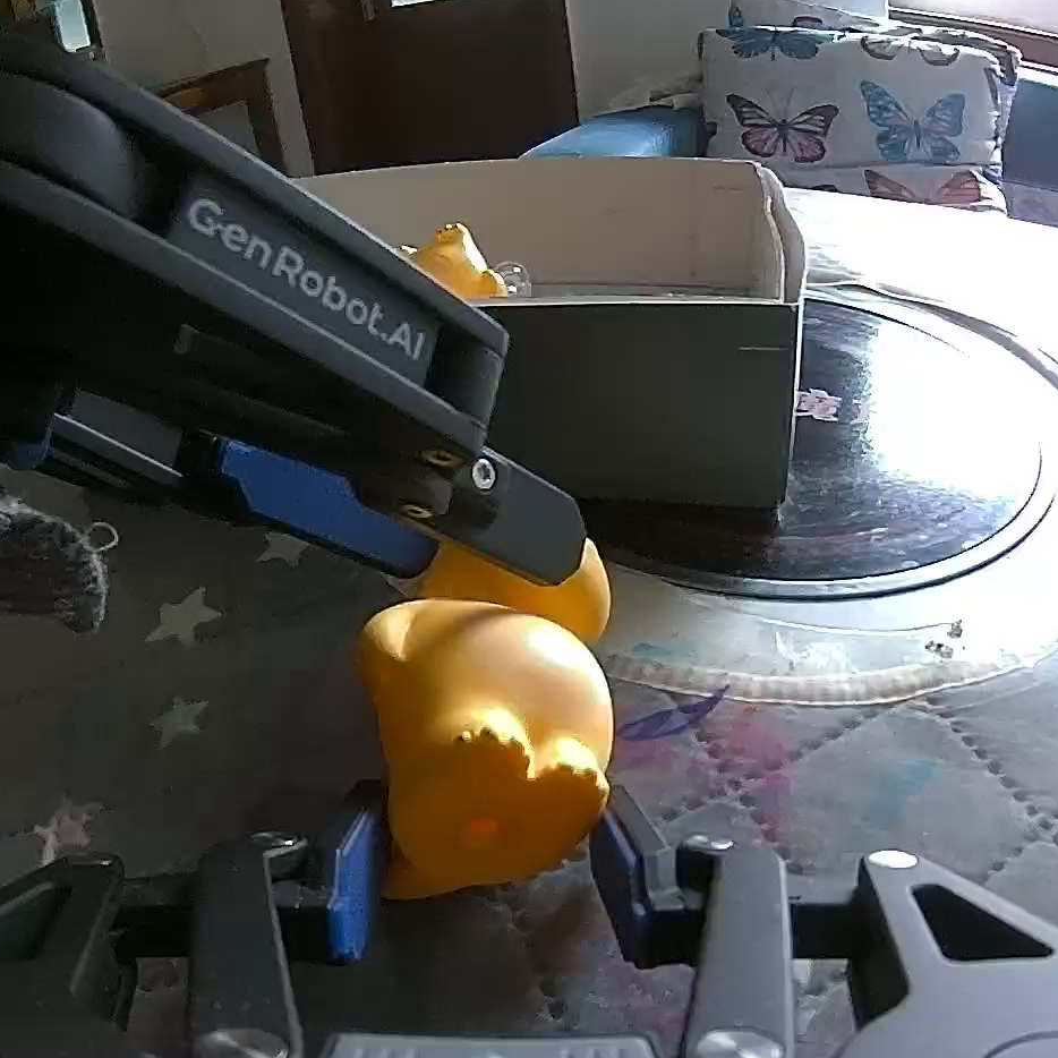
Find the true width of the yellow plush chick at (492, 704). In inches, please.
1.5
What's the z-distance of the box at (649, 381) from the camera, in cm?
23.2
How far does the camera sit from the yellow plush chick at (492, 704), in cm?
12.7
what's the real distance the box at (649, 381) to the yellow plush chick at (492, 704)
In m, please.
0.139
